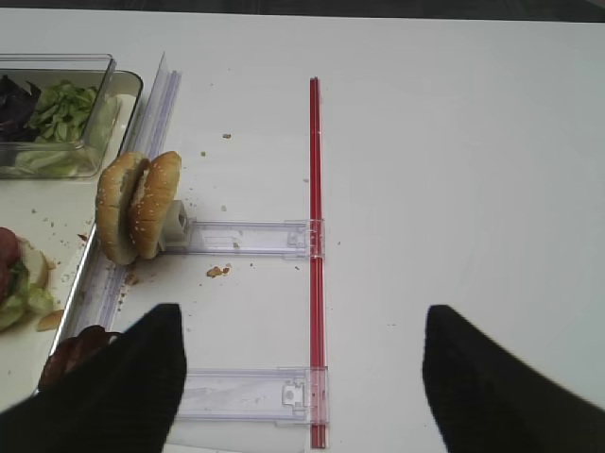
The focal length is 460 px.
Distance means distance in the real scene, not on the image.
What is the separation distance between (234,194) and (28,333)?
0.199 m

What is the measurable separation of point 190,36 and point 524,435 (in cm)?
61.5

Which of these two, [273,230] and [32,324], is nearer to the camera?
[32,324]

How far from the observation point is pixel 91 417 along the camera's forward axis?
7.2 centimetres

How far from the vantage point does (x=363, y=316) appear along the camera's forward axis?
36.8cm

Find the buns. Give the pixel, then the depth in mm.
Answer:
[138, 207], 336 mm

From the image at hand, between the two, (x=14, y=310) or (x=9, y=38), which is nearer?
(x=14, y=310)

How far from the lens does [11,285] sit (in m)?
0.347

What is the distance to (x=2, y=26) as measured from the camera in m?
0.598

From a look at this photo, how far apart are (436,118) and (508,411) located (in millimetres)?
472

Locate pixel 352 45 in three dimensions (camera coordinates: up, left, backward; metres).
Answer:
(0.213, -0.060, -0.593)

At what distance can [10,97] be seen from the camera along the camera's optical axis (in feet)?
1.520

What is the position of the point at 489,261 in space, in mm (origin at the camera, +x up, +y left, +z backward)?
(-43, -160, -403)

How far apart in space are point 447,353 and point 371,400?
0.823 feet

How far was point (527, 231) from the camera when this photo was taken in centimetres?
42.3

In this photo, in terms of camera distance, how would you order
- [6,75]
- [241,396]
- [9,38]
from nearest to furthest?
[241,396] < [6,75] < [9,38]

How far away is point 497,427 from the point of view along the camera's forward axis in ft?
0.260

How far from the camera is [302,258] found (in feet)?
1.309
